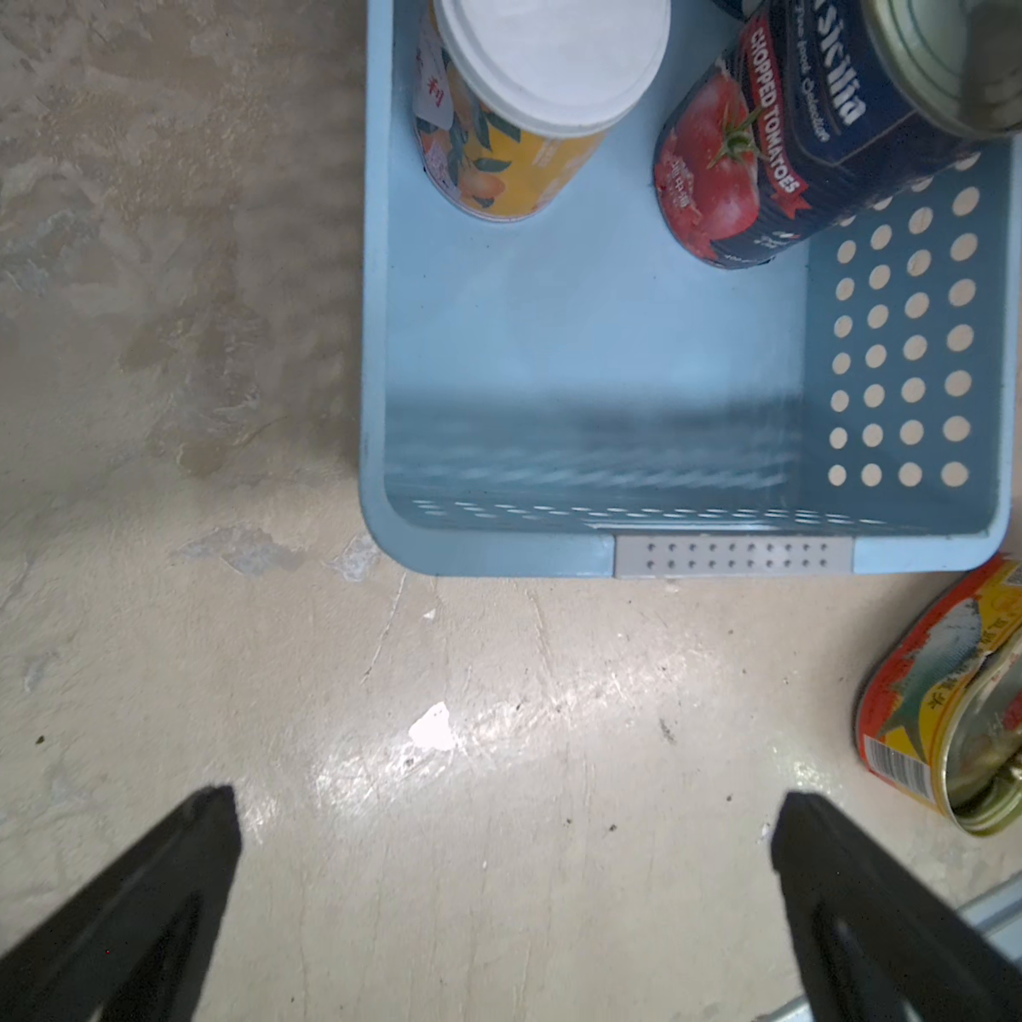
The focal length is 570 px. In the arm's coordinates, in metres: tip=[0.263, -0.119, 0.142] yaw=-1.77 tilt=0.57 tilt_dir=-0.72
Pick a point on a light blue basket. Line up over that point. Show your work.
Light blue basket: at (627, 410)
Spot straight below the gripper: (418, 646)
Gap right in the picture ≈ 0.085 m
Gap up in the picture ≈ 0.088 m
Picture right, in the arm's axes = (cos(yaw), sin(yaw)) = (cos(-1.77), sin(-1.77)) = (-0.198, -0.980)
Picture up, in the arm's axes = (-sin(yaw), cos(yaw)) = (0.980, -0.198)
Move = gap right × picture right + gap up × picture up = 0.085 × (-0.198, -0.980) + 0.088 × (0.980, -0.198) = (0.069, -0.101) m
Target = tip + move = (0.263, -0.119) + (0.069, -0.101) = (0.332, -0.220) m
Distance to move = √(0.069² + (-0.101)²) = 0.122 m
Already lined up (within 0.02 m)? 0.122 ≥ 0.02, so no
